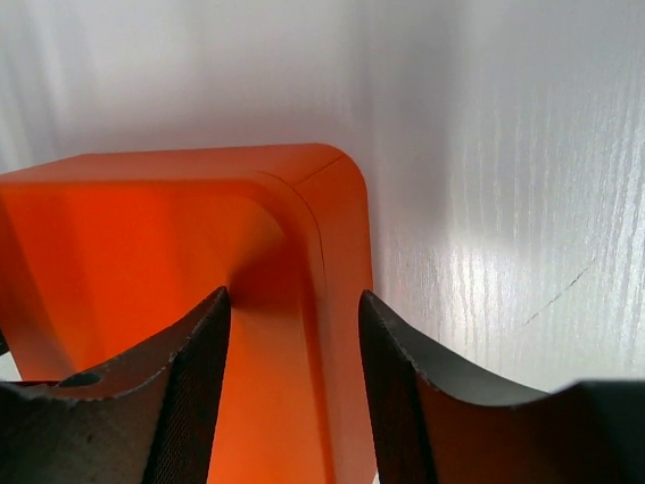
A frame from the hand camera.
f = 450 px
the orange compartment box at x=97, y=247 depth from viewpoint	0.163 m
